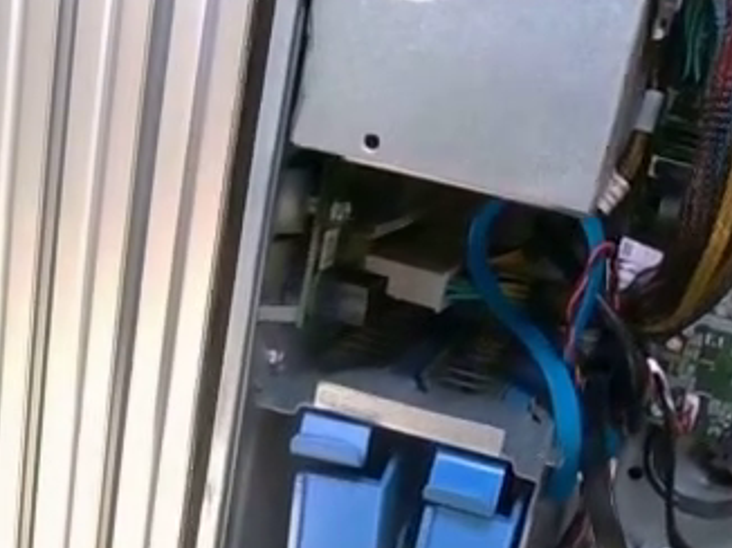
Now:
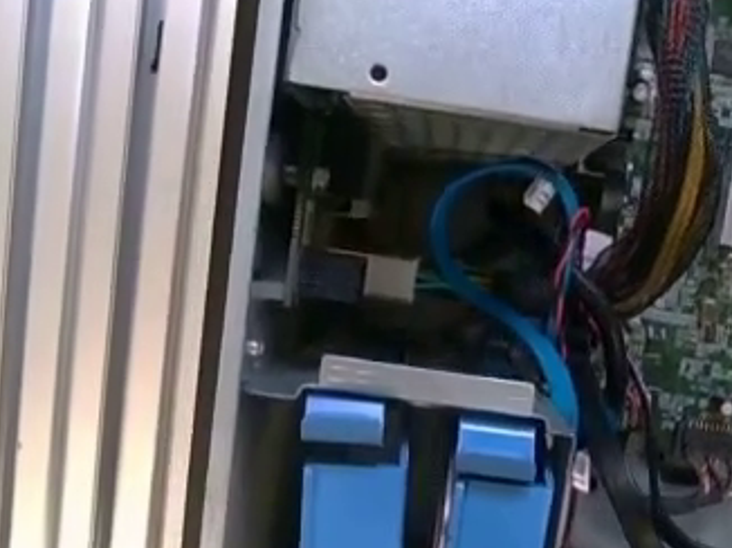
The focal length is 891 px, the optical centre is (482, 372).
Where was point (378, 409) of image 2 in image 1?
[364, 433]
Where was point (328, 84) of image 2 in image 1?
[326, 148]
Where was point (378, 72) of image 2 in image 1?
[371, 141]
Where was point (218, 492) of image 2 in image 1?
[216, 492]
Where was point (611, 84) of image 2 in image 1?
[592, 166]
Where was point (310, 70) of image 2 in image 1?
[310, 135]
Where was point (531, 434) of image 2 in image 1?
[500, 472]
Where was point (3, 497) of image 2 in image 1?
[117, 410]
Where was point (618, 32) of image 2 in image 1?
[602, 117]
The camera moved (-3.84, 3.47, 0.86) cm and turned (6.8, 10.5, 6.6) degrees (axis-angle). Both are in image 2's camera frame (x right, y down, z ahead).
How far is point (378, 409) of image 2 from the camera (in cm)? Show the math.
Match in image 1: (364, 433)
Lens distortion: small
With the camera's turn undone = (364, 433) rotated by (-6.8, -10.5, -6.6) degrees = (203, 569)
Disparity in x = 203 - 378 = -175 px
Pixels from centre = 203 - 482 = -279 px
Depth = (focal length * move right - pixels from centre * move ahead) / disparity = (891 * (-3.84) - (-279) * 0.86) / (-175) = (-3421.44 - (-239.94)) / (-175) = -3181.5 / (-175) = 18.2 cm
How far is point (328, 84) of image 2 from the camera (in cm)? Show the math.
Match in image 1: (326, 148)
Lens distortion: small
With the camera's turn undone = (326, 148) rotated by (-6.8, -10.5, -6.6) degrees = (136, 278)
Disparity in y = 278 - 84 = 194 px
Pixels from centre = 278 - 372 = -94 px
Depth = (focal length * move down - pixels from centre * move ahead) / disparity = (891 * 3.47 - (-94) * 0.86) / 194 = (3091.77 - (-80.84)) / 194 = 3172.61 / 194 = 16.4 cm
